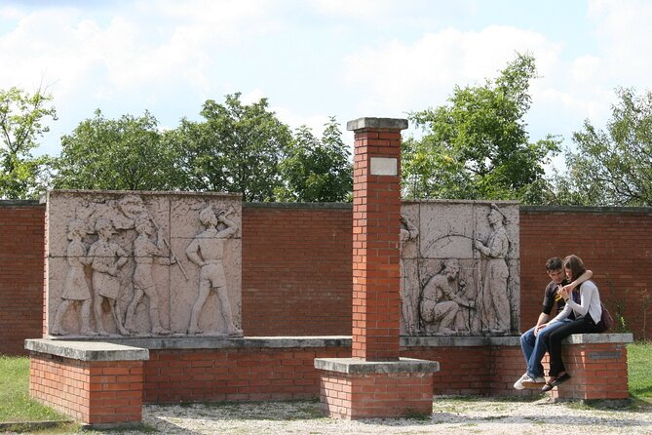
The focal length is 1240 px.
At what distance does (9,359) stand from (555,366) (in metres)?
8.81

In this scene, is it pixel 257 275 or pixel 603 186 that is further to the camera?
pixel 603 186

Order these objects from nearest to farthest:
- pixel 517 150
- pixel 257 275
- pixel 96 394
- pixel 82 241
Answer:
pixel 96 394
pixel 82 241
pixel 257 275
pixel 517 150

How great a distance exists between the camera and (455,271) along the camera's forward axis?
606 inches

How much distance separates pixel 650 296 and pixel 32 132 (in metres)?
22.5

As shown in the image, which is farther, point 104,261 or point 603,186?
point 603,186

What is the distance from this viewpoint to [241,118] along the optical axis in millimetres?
47656

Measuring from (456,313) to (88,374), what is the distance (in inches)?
217

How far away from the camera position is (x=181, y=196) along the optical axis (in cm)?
1431

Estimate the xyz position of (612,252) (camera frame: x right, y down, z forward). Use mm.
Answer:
(4945, 597, 21438)

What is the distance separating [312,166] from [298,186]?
0.78 metres

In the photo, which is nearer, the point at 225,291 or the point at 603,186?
the point at 225,291

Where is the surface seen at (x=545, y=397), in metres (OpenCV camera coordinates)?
(2.46, 2.02, 13.93)

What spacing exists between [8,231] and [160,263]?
5857 millimetres

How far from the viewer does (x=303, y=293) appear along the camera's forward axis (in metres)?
20.3

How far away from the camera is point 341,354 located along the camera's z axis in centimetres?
1459

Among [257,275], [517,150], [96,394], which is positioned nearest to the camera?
[96,394]

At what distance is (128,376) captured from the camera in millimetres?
11430

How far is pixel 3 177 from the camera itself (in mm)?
36438

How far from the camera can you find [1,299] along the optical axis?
63.4ft

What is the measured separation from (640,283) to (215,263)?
10.0 metres

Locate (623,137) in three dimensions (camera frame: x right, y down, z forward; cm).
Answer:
(863, -233, 3606)

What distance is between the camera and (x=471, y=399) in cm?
1464
